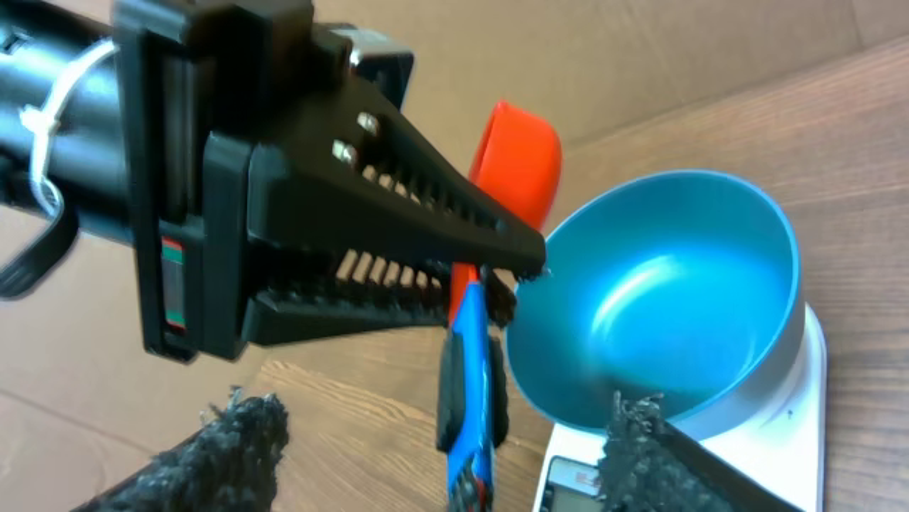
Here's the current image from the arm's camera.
Move the jaws to point at the white scale seen at (771,447): how far each way?
Just 165 millimetres right and 117 millimetres down.
Please report the distance between the lens and the white scale seen at (771,447).
It's about 235 millimetres away.
In a straight line, how far is the blue bowl seen at (663,310) from the fingertips?
Approximately 259 millimetres.
